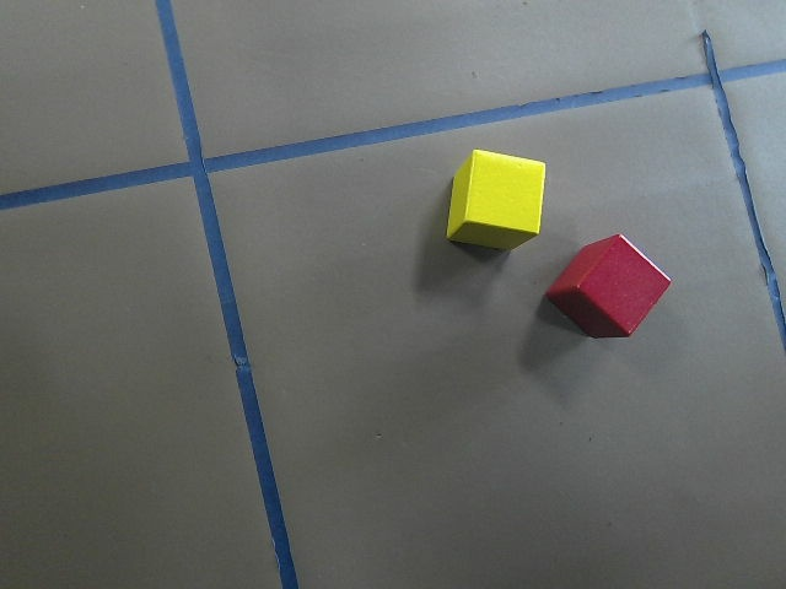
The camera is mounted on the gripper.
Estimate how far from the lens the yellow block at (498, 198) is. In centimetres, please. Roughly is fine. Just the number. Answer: 36
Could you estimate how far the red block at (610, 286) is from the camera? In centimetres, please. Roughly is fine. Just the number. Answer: 37
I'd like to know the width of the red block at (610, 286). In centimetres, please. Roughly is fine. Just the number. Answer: 7
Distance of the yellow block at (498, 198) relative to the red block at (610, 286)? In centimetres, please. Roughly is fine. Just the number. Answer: 9
